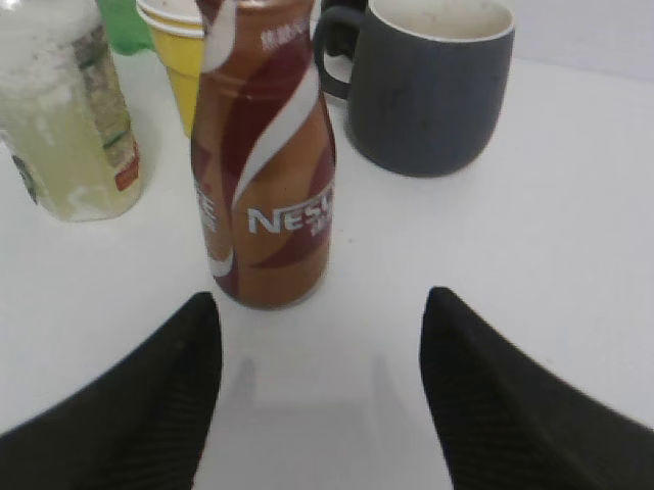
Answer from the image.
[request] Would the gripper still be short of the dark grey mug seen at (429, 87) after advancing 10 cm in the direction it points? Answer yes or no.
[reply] yes
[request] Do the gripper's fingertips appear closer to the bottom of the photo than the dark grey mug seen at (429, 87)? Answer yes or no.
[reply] Yes.
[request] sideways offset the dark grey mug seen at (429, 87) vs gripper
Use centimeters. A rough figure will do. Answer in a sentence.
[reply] Lining my fingers up with the dark grey mug seen at (429, 87) takes a sideways move of 6 cm to the right.
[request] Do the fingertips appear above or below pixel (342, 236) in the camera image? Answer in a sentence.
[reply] In the camera image, the fingertips are below pixel (342, 236).
